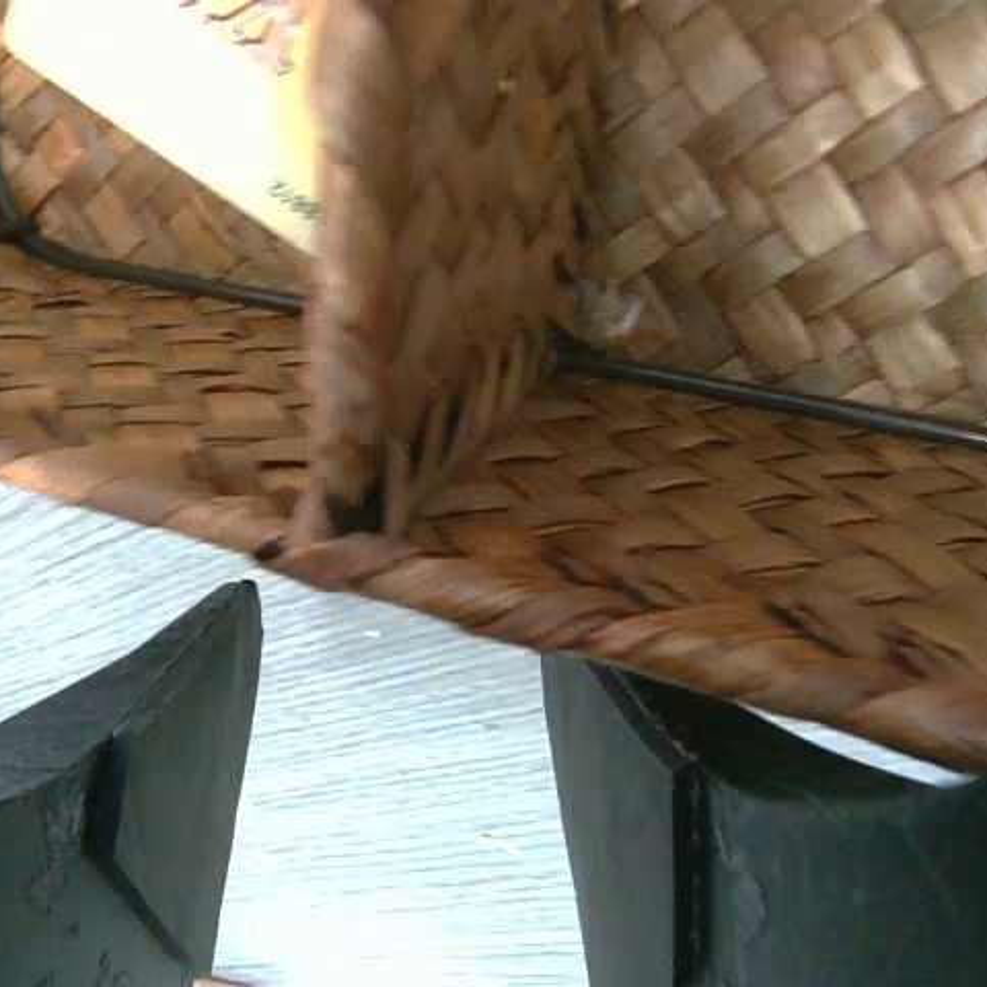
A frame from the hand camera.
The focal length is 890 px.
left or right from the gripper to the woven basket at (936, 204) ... right
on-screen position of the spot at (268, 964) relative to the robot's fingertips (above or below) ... below
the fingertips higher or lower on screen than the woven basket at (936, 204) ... lower
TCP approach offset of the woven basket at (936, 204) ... 1.9 centimetres
